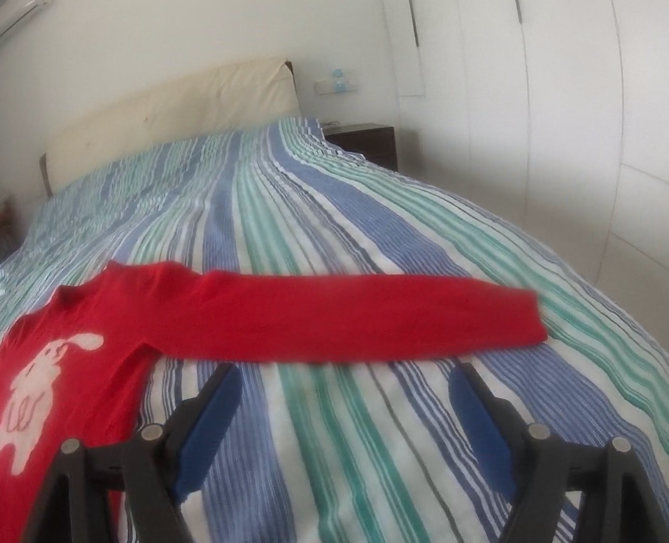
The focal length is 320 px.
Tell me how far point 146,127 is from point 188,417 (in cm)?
176.0

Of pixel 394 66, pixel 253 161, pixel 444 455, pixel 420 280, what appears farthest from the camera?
pixel 394 66

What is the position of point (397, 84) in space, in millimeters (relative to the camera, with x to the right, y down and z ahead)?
(377, -1157, 1677)

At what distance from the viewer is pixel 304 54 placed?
150.7 centimetres

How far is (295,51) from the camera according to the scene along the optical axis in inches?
58.49

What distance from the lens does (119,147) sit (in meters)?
1.31

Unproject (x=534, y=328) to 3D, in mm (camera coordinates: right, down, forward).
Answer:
(149, 42, 199)

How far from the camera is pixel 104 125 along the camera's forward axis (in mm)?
1272

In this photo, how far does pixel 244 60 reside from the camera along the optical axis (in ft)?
4.73

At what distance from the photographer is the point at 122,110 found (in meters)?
1.28

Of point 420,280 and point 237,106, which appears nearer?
point 420,280

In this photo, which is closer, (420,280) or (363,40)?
(420,280)

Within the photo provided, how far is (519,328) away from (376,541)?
0.569 feet

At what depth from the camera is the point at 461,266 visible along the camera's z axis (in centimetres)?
28.1

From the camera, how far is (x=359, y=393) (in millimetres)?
192

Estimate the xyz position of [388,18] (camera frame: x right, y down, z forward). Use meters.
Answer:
(0.311, -1.536, 1.434)

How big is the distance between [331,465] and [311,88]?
188.5 cm

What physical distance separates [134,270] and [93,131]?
1.61 metres

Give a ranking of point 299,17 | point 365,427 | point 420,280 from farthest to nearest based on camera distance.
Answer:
point 299,17, point 420,280, point 365,427

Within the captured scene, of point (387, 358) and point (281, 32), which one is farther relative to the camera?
point (281, 32)

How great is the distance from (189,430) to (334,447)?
117 millimetres

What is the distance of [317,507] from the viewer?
130 mm

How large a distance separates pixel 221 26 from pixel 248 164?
1117 mm
